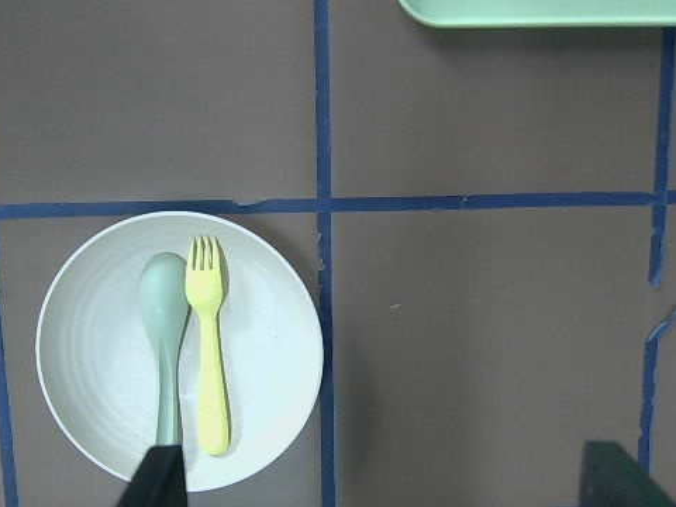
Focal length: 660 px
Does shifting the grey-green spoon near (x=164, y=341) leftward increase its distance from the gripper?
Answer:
yes
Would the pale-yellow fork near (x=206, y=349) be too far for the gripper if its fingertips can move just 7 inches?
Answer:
yes
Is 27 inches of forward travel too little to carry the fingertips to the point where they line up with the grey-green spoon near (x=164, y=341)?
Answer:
no
